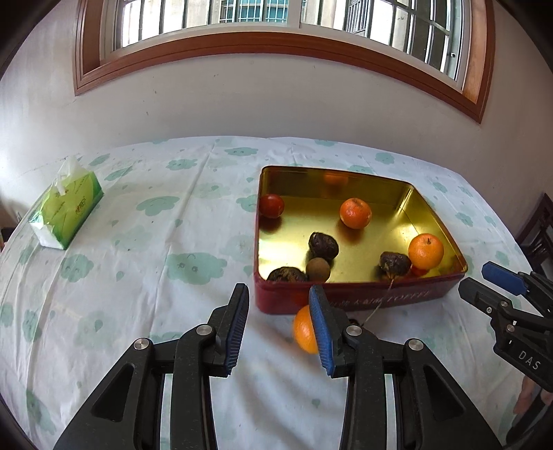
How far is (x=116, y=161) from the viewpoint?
0.377 meters

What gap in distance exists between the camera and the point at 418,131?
0.555 meters

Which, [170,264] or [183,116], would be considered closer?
[170,264]

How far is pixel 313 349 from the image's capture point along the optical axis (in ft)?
0.467

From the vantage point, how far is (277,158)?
39.5 cm

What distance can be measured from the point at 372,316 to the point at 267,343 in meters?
0.103

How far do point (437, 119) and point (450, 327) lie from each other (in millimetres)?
714

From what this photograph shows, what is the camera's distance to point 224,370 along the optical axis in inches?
2.49

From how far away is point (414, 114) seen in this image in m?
0.514

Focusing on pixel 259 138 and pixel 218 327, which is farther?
pixel 259 138

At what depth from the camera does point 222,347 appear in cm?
6.9

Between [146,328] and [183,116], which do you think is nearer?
[146,328]

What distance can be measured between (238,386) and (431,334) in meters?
0.196

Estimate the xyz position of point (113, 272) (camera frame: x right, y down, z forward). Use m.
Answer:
(-0.189, 0.044, 0.186)

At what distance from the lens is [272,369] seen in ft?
0.473

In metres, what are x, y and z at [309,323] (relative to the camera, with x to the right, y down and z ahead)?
(0.023, 0.066, 0.147)

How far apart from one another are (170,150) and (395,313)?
0.499 m

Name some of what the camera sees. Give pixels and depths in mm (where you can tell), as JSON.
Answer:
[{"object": "gold tin tray", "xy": [437, 221], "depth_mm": 225}, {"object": "tomato", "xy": [271, 205], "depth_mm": 254}, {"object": "green tissue pack", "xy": [65, 211]}]
